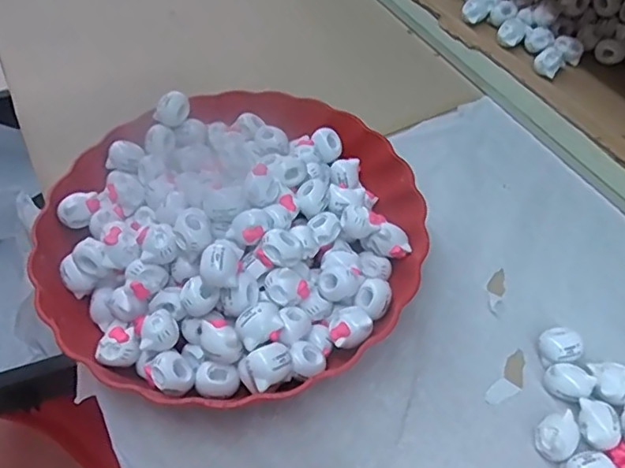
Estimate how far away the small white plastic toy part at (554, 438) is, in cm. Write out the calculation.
Edge pixels: (556, 413), (556, 462)
Actual size ≈ 2.7 cm
Apparent size = 462 - 413 = 49 px
Focal length ≈ 570 px
Distance from the camera = focal length * actual size / apparent size = 570 * 2.7 / 49 = 31.4 cm
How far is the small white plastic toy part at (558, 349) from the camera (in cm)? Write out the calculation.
Edge pixels: (537, 347), (584, 347)
Actual size ≈ 2.8 cm
Apparent size = 584 - 537 = 47 px
Distance from the camera = focal length * actual size / apparent size = 570 * 2.8 / 47 = 34.0 cm
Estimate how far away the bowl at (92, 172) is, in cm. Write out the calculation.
Edge pixels: (31, 248), (429, 248)
Actual size ≈ 25.8 cm
Apparent size = 429 - 31 = 398 px
Distance from the camera = focal length * actual size / apparent size = 570 * 25.8 / 398 = 36.9 cm
